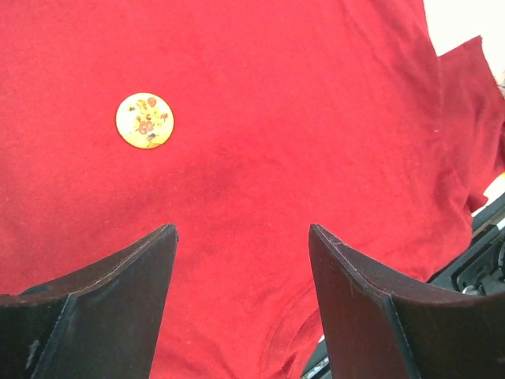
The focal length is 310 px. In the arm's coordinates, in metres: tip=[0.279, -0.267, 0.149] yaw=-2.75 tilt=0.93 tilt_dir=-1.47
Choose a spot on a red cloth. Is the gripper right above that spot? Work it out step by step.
Red cloth: pixel (321, 112)
Spot straight below the gripper: (194, 214)
Offset right in the image ≈ 0.127 m
Offset up in the image ≈ 0.100 m
Image right, in the arm's axes = (cos(yaw), sin(yaw)) = (cos(-2.75), sin(-2.75)) = (-0.924, -0.382)
Image up, in the arm's axes = (-sin(yaw), cos(yaw)) = (0.382, -0.924)
Move = offset right · image right + offset up · image up = 0.127 · (-0.924, -0.382) + 0.100 · (0.382, -0.924) = (-0.079, -0.141) m
Goal = tip + move = (0.279, -0.267) + (-0.079, -0.141) = (0.200, -0.408) m
Length of the move = √((-0.079)² + (-0.141)²) = 0.162 m
Lined up (within 0.02 m)? 0.162 ≥ 0.02, so no
